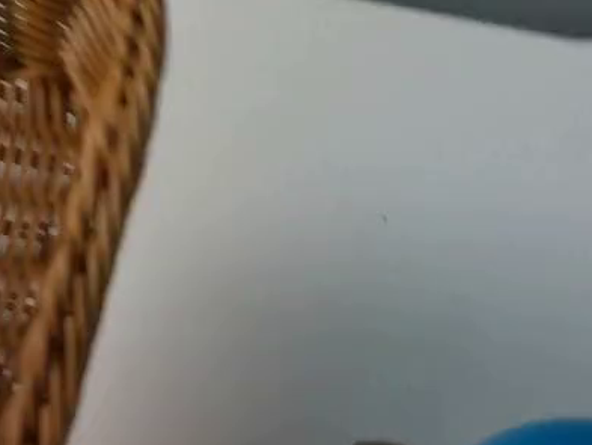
straight-line distance point (255, 103) to point (405, 429) (millimeters) = 173
measured distance point (187, 359) to point (543, 417) (millimeters) = 156
estimated depth of point (187, 359) (millimeters) = 409
point (17, 282) z-depth (millimeters) = 402
